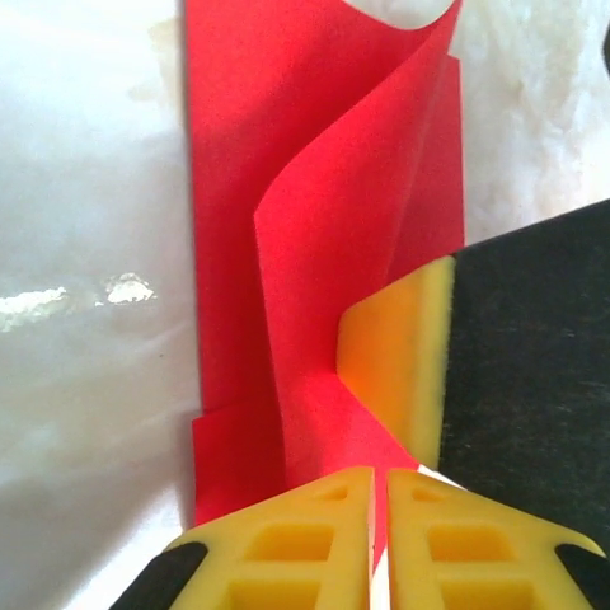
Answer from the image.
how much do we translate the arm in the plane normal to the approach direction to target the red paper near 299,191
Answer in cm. left 1.9cm, up 4.6cm
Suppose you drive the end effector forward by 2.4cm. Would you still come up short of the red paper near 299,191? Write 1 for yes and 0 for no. 1
